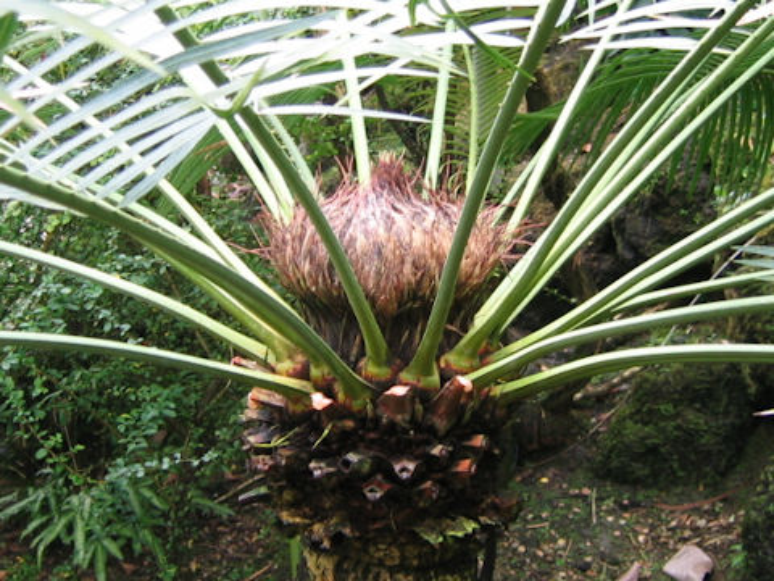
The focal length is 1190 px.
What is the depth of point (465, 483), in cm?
157.4
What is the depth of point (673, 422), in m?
2.94
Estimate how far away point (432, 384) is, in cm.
157.7
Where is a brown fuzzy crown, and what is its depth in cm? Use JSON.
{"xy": [382, 244], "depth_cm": 161.9}
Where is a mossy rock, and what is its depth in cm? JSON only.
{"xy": [678, 426], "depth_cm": 293.2}
